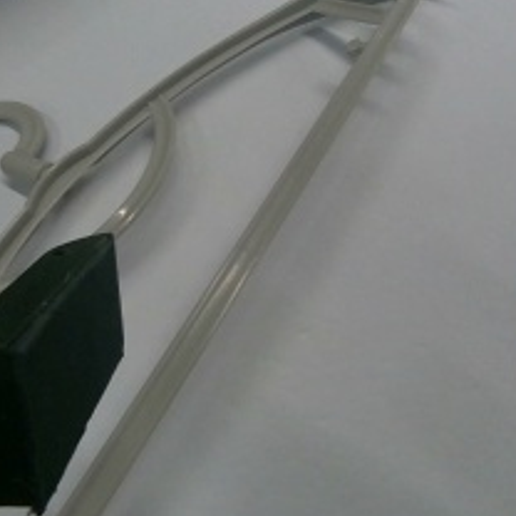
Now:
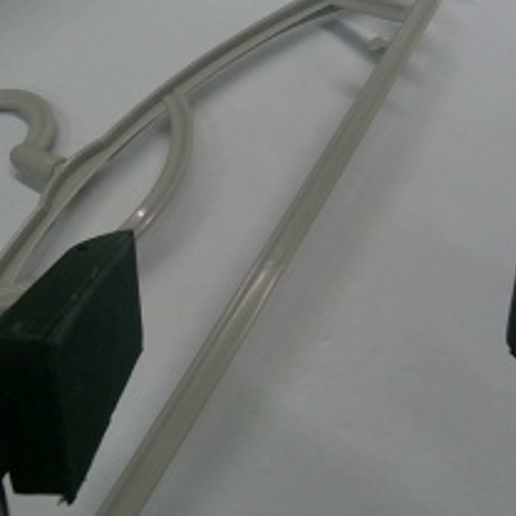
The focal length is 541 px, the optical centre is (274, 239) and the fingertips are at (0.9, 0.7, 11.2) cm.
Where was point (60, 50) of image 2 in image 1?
[53, 64]
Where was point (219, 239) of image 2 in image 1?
[198, 237]
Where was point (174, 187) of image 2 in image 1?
[155, 189]
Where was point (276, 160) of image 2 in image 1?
[256, 160]
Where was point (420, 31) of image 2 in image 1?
[396, 32]
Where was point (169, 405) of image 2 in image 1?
[143, 400]
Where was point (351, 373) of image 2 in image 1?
[328, 364]
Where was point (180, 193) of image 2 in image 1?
[161, 194]
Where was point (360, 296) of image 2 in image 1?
[339, 289]
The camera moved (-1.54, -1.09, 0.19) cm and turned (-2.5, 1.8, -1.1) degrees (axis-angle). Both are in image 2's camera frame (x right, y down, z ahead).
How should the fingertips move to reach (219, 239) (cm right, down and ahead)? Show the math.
Same point in image 1: (198, 237)
Lens distortion: small
Corrected for the turn = (198, 237) rotated by (2.5, -1.8, 1.1) degrees = (181, 212)
Shift in x = 181 − 219 = -38 px
Pixels from centre = 181 − 274 = -93 px
Depth = (focal length × move right − pixels from centre × move ahead) / shift = (541 × (-1.54) − (-93) × 0.19) / (-38) = (-833.14 − (-17.67)) / (-38) = -815.47 / (-38) = 21.5 cm
Right of the camera = (x − centre x) × depth / focal length = (219 − 274) × 21.5 / 541 = -2.2 cm
Down from the camera = (y − centre y) × depth / focal length = (239 − 239) × 21.5 / 541 = 0.0 cm
Offset = (right, down, depth) − fingertips = (-2.2, 0.0, 21.5) − (0.9, 0.7, 11.2) = (-3.1, -0.7, 10.3) cm
Between the fingers? no
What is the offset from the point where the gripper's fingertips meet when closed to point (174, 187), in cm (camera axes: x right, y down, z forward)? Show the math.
Same point in image 1: (155, 189)
Lens distortion: small
Corrected for the turn = (155, 189) rotated by (2.5, -1.8, 1.1) degrees = (138, 162)
Shift in x = 138 − 174 = -36 px
Pixels from centre = 138 − 274 = -136 px
Depth = (focal length × move right − pixels from centre × move ahead) / shift = (541 × (-1.54) − (-136) × 0.19) / (-36) = (-833.14 − (-25.84)) / (-36) = -807.3 / (-36) = 22.4 cm
Right of the camera = (x − centre x) × depth / focal length = (174 − 274) × 22.4 / 541 = -4.1 cm
Down from the camera = (y − centre y) × depth / focal length = (187 − 239) × 22.4 / 541 = -2.2 cm
Offset = (right, down, depth) − fingertips = (-4.1, -2.2, 22.4) − (0.9, 0.7, 11.2) = (-5.0, -2.9, 11.2) cm
Between the fingers? no
